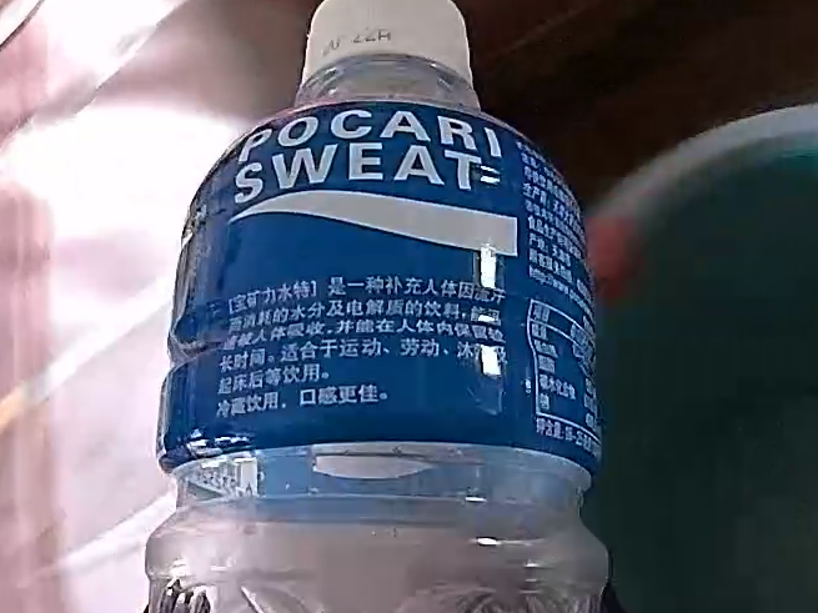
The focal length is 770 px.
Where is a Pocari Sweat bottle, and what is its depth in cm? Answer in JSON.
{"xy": [379, 569], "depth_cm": 8.6}
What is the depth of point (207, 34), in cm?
31.9
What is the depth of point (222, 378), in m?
0.097
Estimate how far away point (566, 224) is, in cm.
10.9
